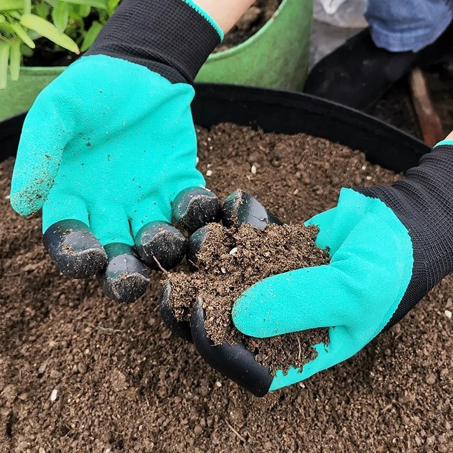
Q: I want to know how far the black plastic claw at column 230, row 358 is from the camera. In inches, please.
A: around 15.5 inches
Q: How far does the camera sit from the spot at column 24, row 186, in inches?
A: around 16.1 inches
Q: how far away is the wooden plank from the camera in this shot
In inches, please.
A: around 27.8 inches
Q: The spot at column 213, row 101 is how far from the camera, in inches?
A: around 22.9 inches
